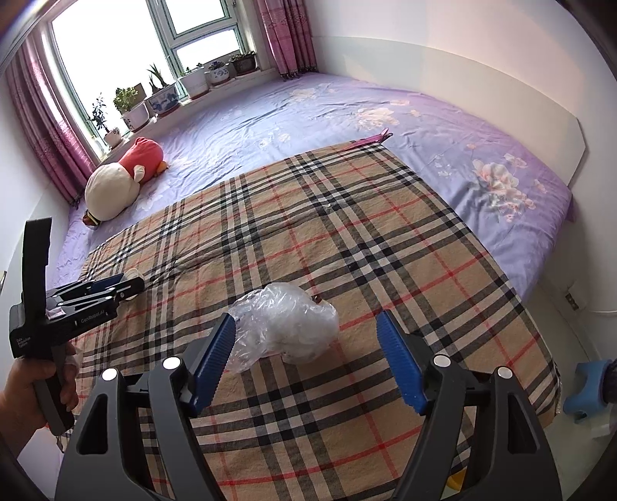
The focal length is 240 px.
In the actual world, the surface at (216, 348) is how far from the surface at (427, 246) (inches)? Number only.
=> 6.7
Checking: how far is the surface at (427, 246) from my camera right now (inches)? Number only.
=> 7.1
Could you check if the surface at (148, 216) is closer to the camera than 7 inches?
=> Nope
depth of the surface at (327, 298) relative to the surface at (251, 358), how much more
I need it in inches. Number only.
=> 1.3
